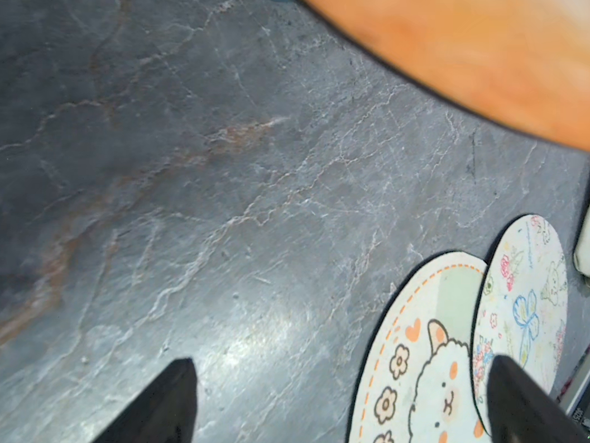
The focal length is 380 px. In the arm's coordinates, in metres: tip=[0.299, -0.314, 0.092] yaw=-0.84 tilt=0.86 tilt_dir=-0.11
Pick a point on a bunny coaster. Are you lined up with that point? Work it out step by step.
Bunny coaster: at (519, 328)
Spot straight below the gripper: (212, 311)
Gap right in the picture ≈ 0.257 m
Gap up in the picture ≈ -0.061 m
Picture right, in the arm's axes = (cos(yaw), sin(yaw)) = (cos(-0.84), sin(-0.84)) = (0.667, -0.745)
Picture up, in the arm's axes = (-sin(yaw), cos(yaw)) = (0.745, 0.667)
Move = gap right × picture right + gap up × picture up = 0.257 × (0.667, -0.745) + (-0.061) × (0.745, 0.667) = (0.126, -0.232) m
New position = tip + move = (0.299, -0.314) + (0.126, -0.232) = (0.425, -0.546) m
Length of the move = √(0.126² + (-0.232)²) = 0.264 m
Lined up (within 0.02 m)? 0.264 ≥ 0.02, so no
